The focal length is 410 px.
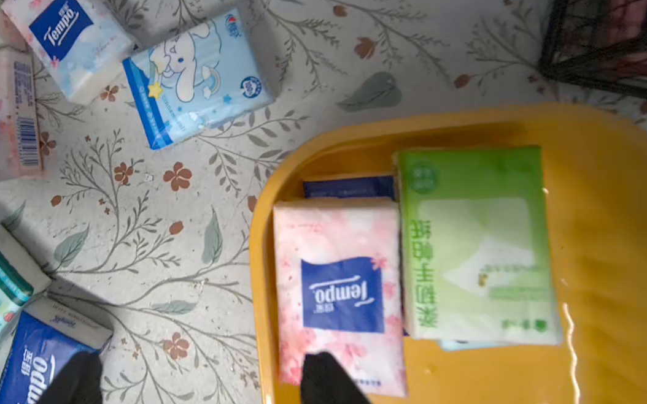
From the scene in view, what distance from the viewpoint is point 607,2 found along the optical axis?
0.787 ft

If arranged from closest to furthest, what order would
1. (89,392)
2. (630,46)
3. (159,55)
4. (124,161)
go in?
(89,392) < (630,46) < (159,55) < (124,161)

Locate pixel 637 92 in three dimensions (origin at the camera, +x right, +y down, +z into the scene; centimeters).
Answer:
(15.0, -5.4, 25.5)

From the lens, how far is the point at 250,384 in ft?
0.862

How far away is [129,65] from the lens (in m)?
0.214

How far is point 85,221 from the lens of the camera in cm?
24.7

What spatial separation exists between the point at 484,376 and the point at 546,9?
0.186m

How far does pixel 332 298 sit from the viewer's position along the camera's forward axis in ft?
0.644

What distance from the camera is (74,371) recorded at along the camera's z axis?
79 millimetres

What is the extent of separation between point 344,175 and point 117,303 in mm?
163

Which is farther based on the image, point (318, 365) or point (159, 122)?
point (159, 122)

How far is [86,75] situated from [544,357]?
0.286 m

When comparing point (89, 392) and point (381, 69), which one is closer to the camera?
point (89, 392)

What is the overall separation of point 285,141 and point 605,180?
14.4 centimetres

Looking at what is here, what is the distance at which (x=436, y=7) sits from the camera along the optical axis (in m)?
0.250

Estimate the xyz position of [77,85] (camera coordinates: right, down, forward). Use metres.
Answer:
(-0.144, -0.063, 0.211)

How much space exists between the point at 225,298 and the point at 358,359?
0.306 feet

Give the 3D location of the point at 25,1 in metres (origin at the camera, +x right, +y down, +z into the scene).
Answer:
(-0.178, -0.112, 0.202)

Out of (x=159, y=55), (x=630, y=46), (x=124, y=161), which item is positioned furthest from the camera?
(x=124, y=161)

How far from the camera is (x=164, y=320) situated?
0.256m

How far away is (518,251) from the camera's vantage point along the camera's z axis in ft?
0.650

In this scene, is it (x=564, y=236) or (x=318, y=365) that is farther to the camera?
(x=564, y=236)

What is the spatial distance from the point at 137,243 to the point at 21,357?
9.0 centimetres
